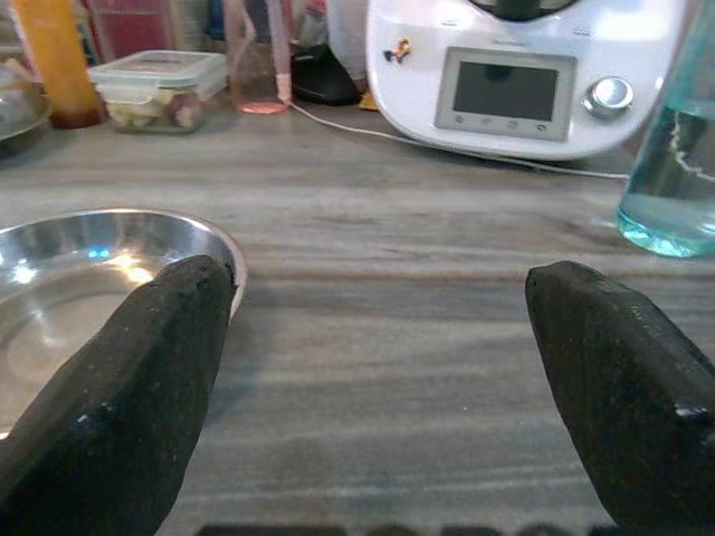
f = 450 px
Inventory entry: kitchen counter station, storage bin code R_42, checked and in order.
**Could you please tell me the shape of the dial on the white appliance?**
The dial is round.

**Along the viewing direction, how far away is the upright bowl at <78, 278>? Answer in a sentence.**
It's about 9.6 inches away.

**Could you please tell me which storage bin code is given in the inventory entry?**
Bin code R_42

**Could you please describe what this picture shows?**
Two dark gripper fingers reach over a grey streaked countertop with a shiny metal dish on the left, a white appliance with a screen at the back, and various containers around it.

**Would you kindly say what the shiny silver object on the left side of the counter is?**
It is a metal bowl.

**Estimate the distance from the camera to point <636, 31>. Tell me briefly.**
Looks like 16.1 inches.

